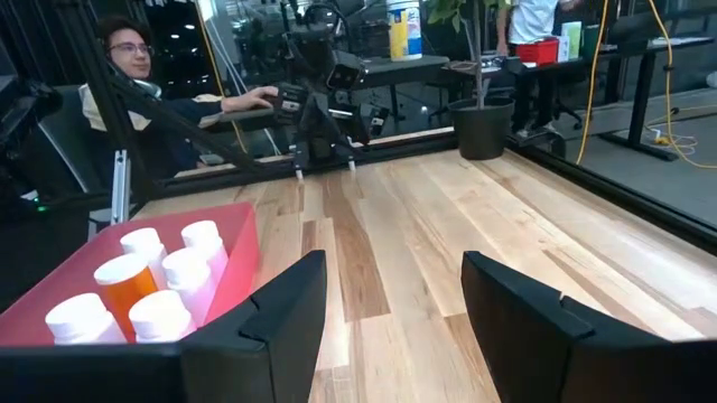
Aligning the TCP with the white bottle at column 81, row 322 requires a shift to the left.
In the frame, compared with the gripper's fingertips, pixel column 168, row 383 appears lower.
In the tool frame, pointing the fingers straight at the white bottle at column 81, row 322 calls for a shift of 231 mm left and 132 mm down.
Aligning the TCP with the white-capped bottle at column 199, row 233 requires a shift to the left.
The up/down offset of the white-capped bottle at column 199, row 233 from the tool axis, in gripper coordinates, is 108 mm down.
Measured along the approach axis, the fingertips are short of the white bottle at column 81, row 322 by 135 mm.
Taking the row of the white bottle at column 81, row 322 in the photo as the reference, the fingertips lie above it.
